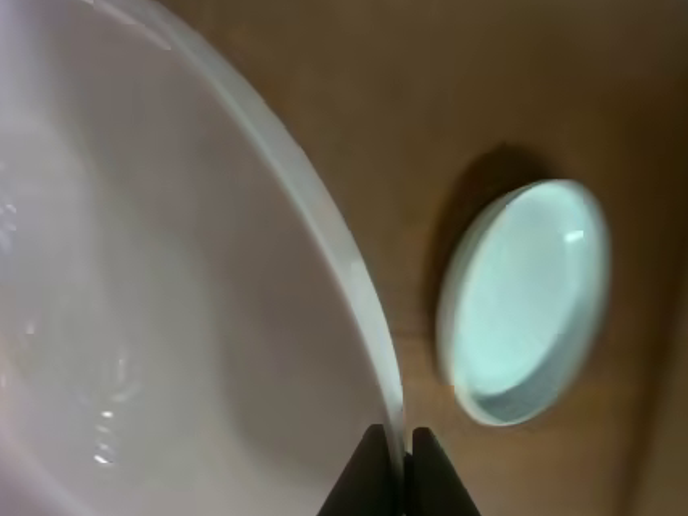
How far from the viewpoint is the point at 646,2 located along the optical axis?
47.3 cm

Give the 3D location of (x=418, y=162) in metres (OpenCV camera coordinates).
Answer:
(0.046, -0.059, 0.320)

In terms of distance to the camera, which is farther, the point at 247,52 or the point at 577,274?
the point at 577,274

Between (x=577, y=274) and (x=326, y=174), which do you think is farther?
(x=577, y=274)

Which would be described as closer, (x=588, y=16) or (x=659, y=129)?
(x=588, y=16)

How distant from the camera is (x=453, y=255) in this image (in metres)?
0.353

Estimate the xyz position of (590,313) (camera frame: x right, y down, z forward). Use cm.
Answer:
(23.2, 5.2, 47.0)

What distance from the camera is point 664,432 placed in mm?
661

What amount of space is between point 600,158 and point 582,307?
0.138 meters

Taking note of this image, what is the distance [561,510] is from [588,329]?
0.659 feet

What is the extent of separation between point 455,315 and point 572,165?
190 millimetres

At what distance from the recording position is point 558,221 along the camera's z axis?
420 millimetres

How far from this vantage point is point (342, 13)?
27.3 centimetres

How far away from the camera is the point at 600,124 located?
1.478 feet

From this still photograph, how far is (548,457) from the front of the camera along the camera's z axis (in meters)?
0.483

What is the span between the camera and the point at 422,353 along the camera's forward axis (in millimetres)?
349

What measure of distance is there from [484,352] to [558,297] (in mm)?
107
